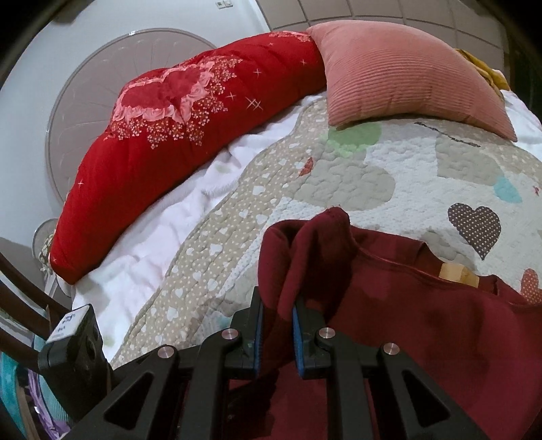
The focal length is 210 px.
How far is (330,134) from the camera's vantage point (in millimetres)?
280

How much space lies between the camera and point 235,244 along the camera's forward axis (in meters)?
0.243

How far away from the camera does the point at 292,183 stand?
0.869ft

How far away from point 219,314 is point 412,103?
394 millimetres

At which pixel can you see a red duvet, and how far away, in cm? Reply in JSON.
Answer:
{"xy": [190, 135], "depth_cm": 31.1}

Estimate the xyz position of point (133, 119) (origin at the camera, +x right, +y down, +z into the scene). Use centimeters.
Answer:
(-25.6, -22.1, 27.5)

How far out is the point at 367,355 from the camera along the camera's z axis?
59 millimetres

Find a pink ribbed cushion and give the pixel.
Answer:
(400, 78)

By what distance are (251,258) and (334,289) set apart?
0.112m

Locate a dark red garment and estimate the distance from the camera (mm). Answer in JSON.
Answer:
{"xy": [423, 322], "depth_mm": 115}

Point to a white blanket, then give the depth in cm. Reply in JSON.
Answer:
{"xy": [142, 257], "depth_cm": 29.0}

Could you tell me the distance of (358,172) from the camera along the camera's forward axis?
9.41 inches

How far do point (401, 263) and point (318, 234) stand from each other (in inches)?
3.45

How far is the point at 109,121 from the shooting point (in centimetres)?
30.1

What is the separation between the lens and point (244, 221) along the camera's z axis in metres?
0.257

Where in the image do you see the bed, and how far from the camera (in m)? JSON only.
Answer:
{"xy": [390, 176], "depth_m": 0.219}

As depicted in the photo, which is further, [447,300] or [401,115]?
[401,115]

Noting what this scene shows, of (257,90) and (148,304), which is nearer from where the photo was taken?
(148,304)

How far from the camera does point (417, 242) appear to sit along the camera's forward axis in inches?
6.22

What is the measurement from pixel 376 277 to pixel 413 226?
0.083m

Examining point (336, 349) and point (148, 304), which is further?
point (148, 304)

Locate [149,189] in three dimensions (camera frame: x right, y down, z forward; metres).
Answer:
(-0.220, -0.090, 0.321)
